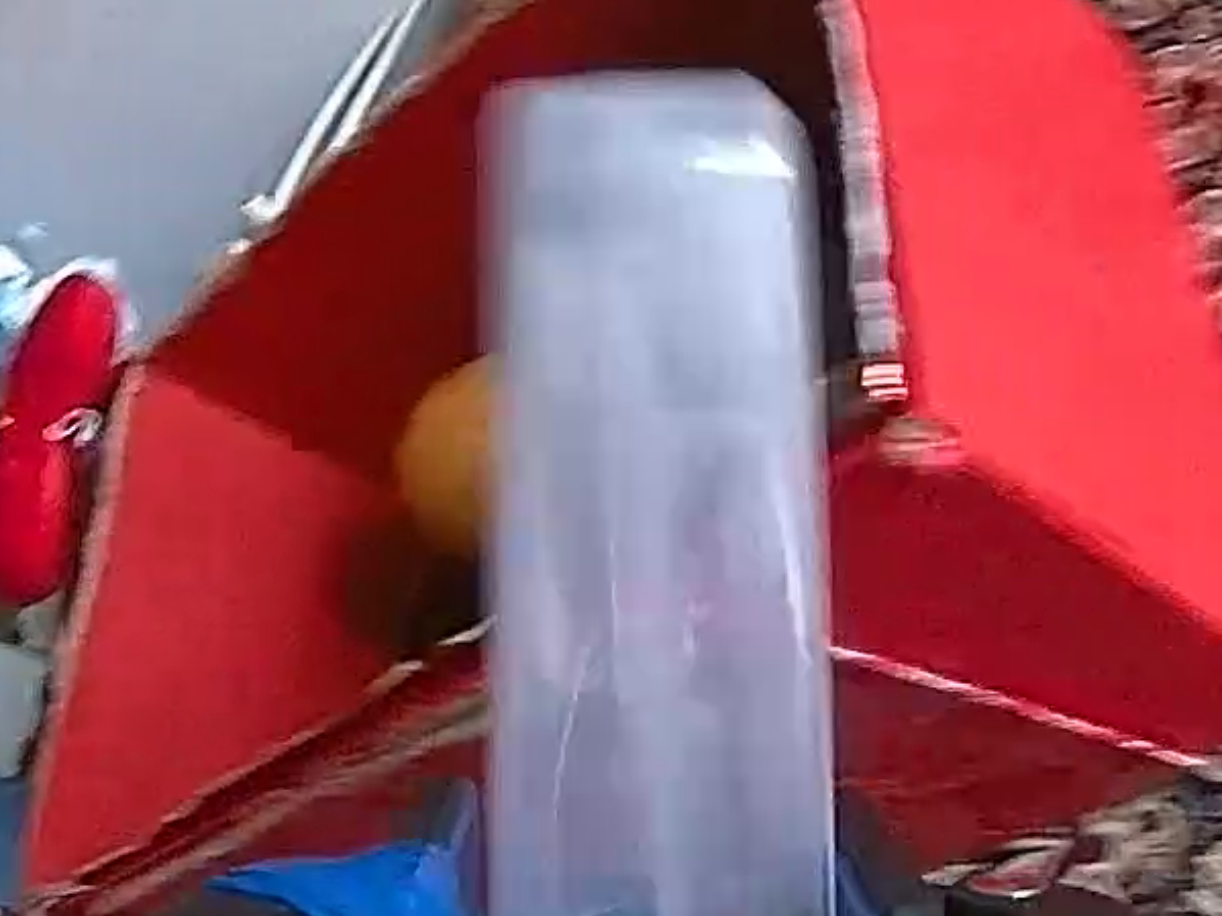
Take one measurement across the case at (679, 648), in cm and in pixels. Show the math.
Actual size ~ 2.4 cm
Edges: (489, 654), (829, 644)
Apparent size = sqrt((829 - 489)**2 + (654 - 644)**2) = 340 px
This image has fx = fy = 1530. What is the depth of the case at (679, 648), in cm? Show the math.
Depth = focal length * actual size / apparent size = 1530 * 2.4 / 340 = 10.8 cm
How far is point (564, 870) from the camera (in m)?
0.107
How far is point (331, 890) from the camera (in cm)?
10.4
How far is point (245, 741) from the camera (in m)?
0.401
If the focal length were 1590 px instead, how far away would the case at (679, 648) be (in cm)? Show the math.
Depth = focal length * actual size / apparent size = 1590 * 2.4 / 340 = 11.2 cm
